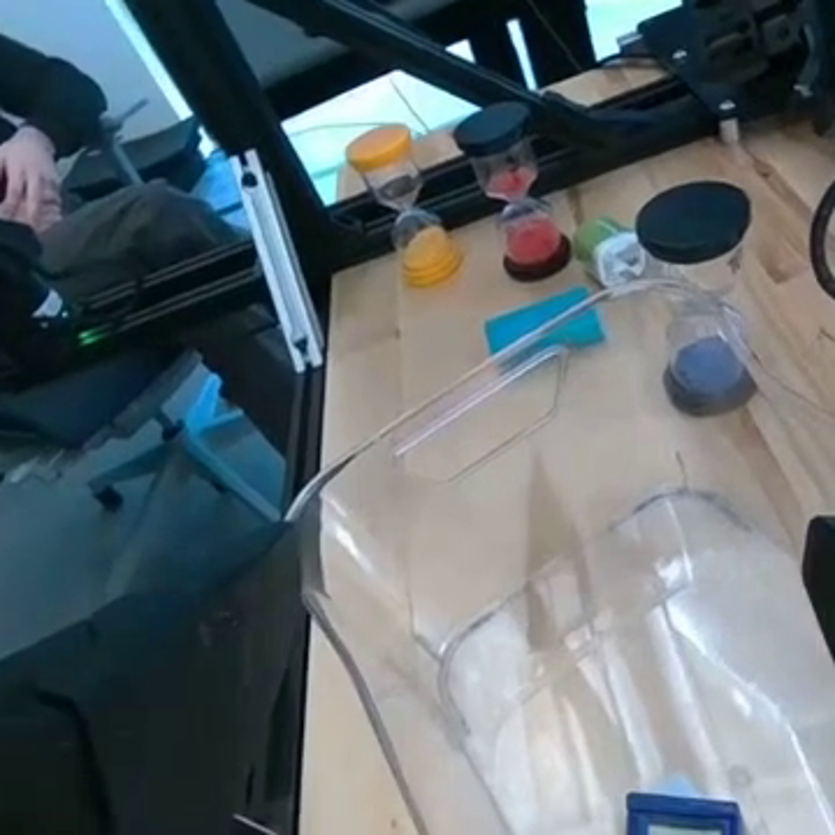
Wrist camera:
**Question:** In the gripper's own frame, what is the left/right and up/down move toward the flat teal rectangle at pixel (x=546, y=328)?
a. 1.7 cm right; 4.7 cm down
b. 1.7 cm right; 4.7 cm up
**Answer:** a

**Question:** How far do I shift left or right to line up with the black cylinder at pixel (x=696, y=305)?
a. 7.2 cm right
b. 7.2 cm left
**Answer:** a

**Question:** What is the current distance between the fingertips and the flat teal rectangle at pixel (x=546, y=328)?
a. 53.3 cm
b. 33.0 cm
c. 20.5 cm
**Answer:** b

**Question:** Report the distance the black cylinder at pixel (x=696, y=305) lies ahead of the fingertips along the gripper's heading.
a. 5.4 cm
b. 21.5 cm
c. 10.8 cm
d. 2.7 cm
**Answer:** b

